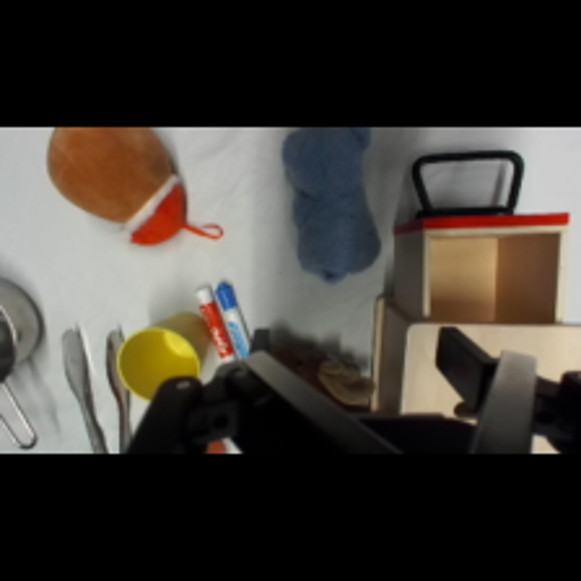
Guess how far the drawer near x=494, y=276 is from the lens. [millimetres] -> approximately 343 mm
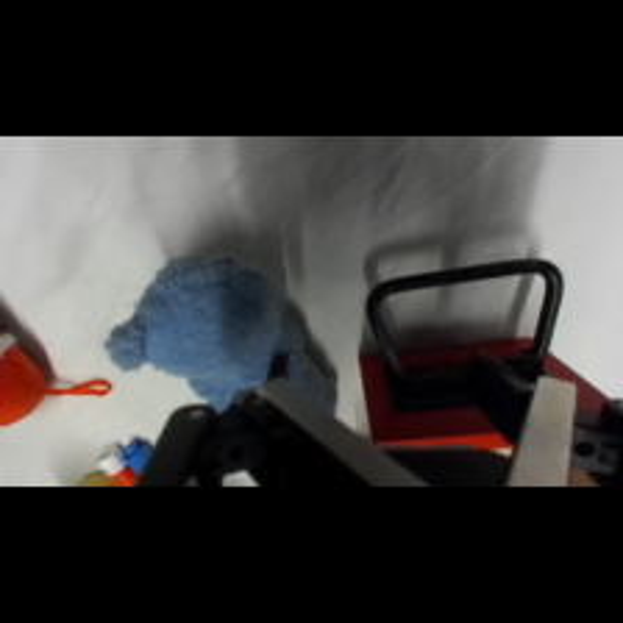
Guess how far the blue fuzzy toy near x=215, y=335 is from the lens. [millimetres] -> approximately 155 mm
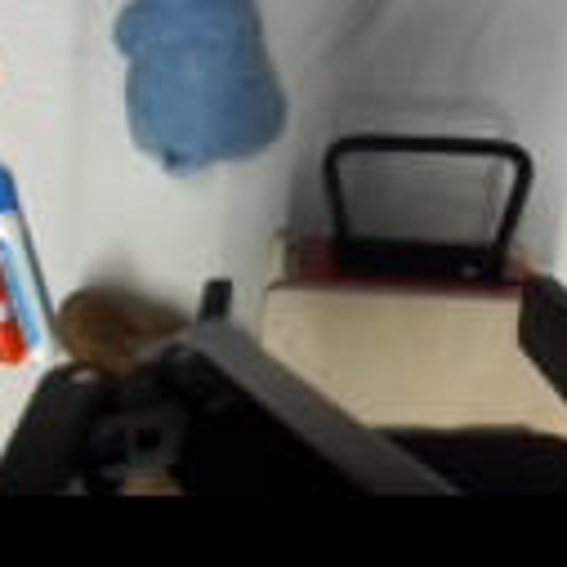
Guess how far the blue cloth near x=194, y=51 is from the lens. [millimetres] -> approximately 247 mm
